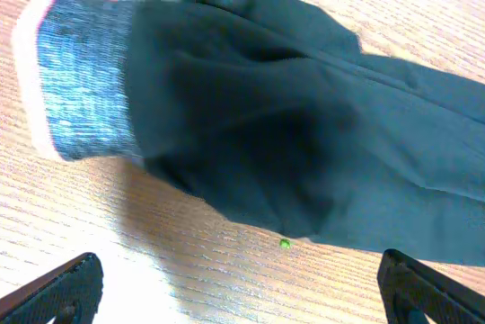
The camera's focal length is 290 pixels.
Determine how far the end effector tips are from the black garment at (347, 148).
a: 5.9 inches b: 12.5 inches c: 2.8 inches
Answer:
a
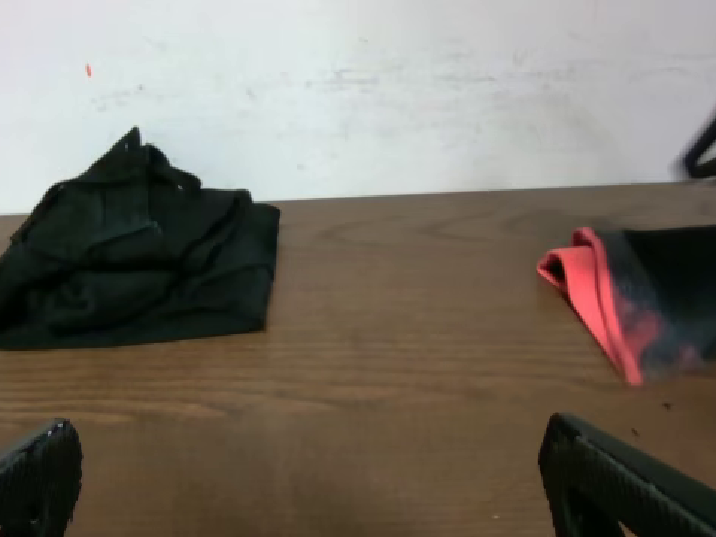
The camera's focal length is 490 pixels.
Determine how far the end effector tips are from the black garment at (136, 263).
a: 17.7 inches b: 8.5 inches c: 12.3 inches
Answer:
c
